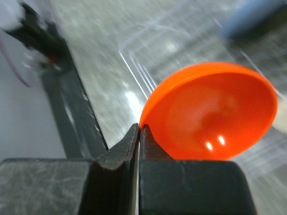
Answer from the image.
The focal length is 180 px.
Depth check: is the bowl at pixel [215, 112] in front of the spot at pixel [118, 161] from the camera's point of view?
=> no
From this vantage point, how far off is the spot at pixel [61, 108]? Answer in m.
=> 0.499 metres
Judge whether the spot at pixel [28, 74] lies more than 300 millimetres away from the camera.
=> yes
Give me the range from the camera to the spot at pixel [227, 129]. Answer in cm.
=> 17.7 centimetres
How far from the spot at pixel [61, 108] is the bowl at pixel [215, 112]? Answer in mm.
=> 449 millimetres
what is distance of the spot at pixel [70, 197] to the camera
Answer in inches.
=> 1.2 inches
